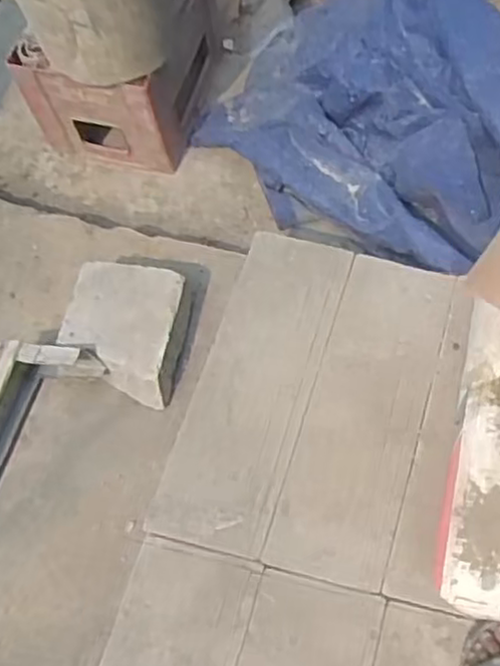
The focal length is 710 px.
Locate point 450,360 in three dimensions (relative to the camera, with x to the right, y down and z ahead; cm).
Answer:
(36.0, 5.0, 123.3)

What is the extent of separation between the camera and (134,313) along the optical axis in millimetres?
1364

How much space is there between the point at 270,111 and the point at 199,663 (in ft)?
3.97

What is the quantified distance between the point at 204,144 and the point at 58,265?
0.48 m

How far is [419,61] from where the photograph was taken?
5.606 ft

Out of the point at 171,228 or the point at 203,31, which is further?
the point at 203,31

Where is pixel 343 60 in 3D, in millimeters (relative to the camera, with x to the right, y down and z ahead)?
(227, -638, 1678)

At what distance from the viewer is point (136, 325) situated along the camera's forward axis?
53.26 inches

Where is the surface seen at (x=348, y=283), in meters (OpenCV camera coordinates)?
(0.190, -0.092, 1.331)

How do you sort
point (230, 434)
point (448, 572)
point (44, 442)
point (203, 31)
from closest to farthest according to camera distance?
point (448, 572)
point (230, 434)
point (44, 442)
point (203, 31)

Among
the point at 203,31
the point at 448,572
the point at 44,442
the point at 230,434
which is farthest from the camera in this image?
the point at 203,31

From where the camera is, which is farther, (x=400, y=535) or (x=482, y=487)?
(x=400, y=535)

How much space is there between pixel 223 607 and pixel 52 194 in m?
1.07

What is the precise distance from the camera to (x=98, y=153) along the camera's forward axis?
70.25 inches

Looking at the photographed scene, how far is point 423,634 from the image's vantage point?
3.440ft

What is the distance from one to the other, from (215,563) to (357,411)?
0.34 metres

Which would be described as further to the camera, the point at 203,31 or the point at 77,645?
the point at 203,31

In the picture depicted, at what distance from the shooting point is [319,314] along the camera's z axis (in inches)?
51.92

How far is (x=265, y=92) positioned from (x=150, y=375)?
84.2 cm

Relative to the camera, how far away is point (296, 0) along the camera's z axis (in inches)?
82.28

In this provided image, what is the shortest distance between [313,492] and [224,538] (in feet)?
0.52

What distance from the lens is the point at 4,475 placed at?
4.420 ft

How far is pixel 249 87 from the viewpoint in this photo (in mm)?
1853
